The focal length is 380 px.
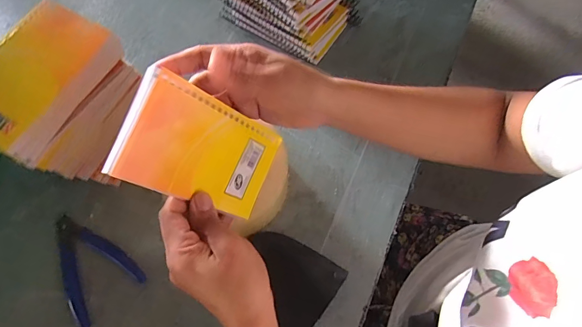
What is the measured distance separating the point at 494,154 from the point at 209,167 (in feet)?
0.900

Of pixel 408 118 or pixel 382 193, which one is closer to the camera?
pixel 408 118

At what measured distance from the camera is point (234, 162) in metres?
0.319

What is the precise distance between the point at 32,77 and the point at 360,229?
339mm

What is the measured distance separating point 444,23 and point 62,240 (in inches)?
21.98

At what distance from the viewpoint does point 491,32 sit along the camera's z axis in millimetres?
1649

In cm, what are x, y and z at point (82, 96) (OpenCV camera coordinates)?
(-19.0, -6.1, 34.5)

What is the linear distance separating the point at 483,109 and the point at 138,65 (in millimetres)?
413

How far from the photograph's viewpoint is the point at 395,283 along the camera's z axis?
52.9cm

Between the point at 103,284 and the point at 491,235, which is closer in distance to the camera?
the point at 491,235

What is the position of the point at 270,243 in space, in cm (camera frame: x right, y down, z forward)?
(-2.1, 7.9, 37.4)

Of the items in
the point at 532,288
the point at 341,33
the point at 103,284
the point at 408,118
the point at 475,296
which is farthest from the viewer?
the point at 341,33

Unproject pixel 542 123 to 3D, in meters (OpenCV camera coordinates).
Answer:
(0.208, -0.034, 0.315)

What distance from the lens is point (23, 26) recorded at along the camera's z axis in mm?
333

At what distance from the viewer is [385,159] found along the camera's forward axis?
43.9cm

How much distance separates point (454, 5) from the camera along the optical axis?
1.800ft

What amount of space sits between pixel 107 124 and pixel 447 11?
1.560ft

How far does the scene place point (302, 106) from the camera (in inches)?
11.69

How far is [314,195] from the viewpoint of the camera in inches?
16.73

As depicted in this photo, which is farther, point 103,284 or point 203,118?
point 103,284

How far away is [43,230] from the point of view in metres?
0.409

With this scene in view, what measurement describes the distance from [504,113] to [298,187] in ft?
0.720

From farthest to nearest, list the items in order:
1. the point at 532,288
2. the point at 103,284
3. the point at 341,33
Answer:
1. the point at 341,33
2. the point at 103,284
3. the point at 532,288
